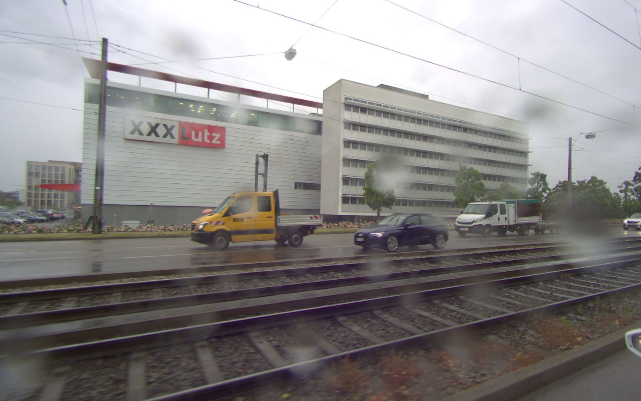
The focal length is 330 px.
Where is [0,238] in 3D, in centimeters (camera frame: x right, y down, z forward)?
(-1608, 169, 1640)

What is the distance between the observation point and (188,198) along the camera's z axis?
65388 millimetres

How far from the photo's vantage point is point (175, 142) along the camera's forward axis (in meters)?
64.3

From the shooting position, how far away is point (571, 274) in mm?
8236

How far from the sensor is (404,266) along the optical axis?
9097 millimetres

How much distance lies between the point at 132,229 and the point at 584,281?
2288 centimetres

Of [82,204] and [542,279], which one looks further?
[82,204]

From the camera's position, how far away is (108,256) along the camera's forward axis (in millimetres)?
9975

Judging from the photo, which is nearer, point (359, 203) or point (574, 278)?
point (574, 278)

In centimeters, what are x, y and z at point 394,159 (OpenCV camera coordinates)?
(1487, -864, 6811)

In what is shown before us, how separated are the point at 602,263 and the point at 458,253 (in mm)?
3834

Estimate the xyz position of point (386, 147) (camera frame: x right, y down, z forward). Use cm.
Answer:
(1304, -1083, 6716)

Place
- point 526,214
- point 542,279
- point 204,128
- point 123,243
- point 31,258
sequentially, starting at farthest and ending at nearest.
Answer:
point 204,128 > point 526,214 > point 123,243 > point 31,258 > point 542,279

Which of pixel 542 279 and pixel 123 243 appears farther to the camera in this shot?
pixel 123 243

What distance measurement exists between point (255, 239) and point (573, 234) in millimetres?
20104

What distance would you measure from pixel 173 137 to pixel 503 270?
66.2 metres

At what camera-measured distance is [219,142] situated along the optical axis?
67672 millimetres

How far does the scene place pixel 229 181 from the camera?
2724 inches

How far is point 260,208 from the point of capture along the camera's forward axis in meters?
13.8

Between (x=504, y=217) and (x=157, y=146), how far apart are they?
61090 mm

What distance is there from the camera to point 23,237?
17154 millimetres

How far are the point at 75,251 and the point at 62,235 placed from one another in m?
9.08

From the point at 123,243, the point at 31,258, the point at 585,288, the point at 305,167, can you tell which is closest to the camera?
the point at 585,288
